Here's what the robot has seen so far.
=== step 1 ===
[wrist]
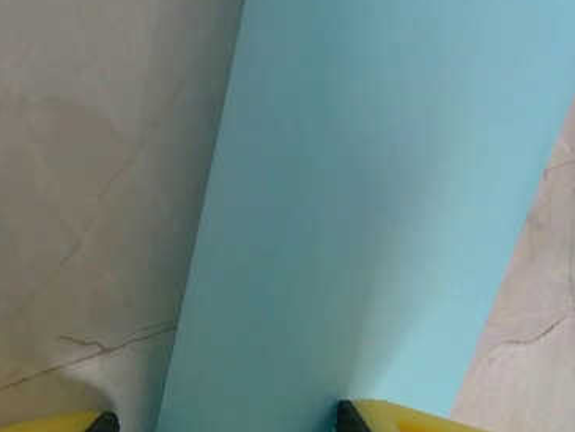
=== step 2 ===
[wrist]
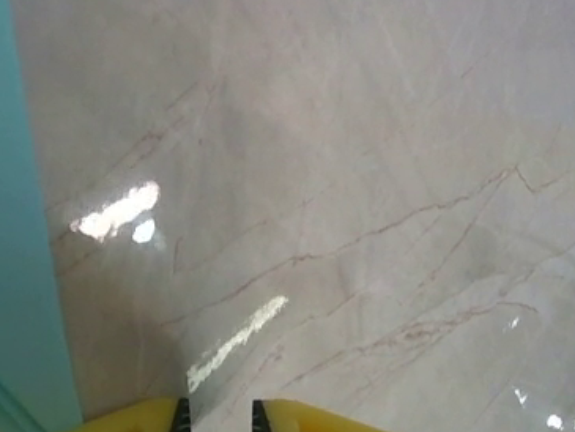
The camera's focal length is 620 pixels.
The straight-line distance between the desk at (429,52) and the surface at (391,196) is 1 inch.
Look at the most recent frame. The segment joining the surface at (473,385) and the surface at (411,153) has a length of 3 inches.
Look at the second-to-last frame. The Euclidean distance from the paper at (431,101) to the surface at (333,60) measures 1 inch.
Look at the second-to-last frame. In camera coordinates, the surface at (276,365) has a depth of 4 inches.
